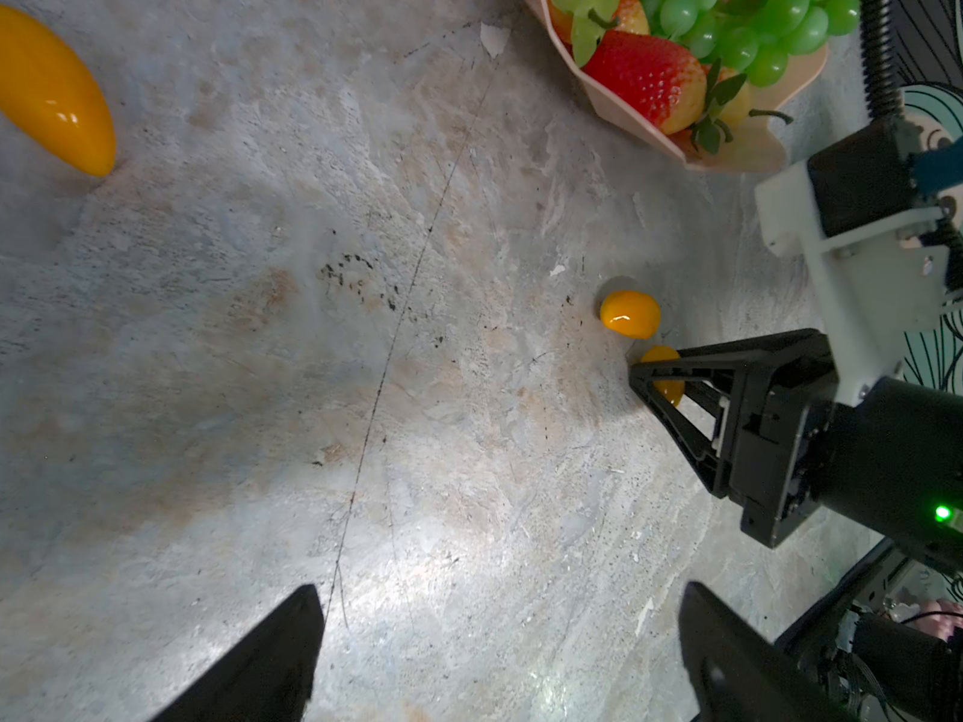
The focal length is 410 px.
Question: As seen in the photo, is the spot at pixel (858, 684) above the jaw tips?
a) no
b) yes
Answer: a) no

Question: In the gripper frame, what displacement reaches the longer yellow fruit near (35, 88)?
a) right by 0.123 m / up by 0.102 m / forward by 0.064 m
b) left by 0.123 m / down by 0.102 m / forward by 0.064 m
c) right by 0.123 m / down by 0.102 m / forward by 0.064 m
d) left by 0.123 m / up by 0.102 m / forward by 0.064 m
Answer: d) left by 0.123 m / up by 0.102 m / forward by 0.064 m

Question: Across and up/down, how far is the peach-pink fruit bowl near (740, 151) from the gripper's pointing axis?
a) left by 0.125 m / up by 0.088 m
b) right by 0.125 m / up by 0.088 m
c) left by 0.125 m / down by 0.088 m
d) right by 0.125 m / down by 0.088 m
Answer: b) right by 0.125 m / up by 0.088 m

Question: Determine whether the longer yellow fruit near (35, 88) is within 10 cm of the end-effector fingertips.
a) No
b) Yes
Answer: a) No

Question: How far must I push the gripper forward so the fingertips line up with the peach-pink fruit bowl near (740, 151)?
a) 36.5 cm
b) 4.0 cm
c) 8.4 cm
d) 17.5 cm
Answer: d) 17.5 cm

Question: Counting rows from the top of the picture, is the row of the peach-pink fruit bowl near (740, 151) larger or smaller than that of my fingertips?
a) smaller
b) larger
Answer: a) smaller

